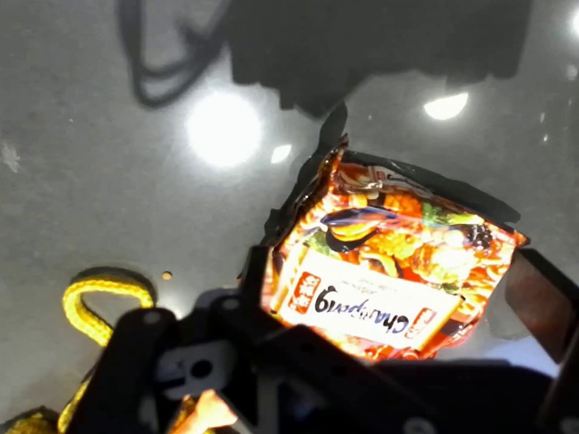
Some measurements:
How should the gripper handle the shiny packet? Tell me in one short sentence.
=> Grip it gently so that the packaging isn't torn and the contents aren't crushed.
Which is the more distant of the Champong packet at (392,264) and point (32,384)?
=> Point (32,384)
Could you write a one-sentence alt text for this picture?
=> A shiny, colourful food packet lies on a glossy grey surface near a gripper, with a yellow cord at the lower left.
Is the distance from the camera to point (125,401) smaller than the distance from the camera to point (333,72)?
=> Yes
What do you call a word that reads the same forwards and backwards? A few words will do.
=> A palindrome
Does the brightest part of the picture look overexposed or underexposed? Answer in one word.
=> Overexposed
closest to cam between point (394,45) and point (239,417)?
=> Point (239,417)
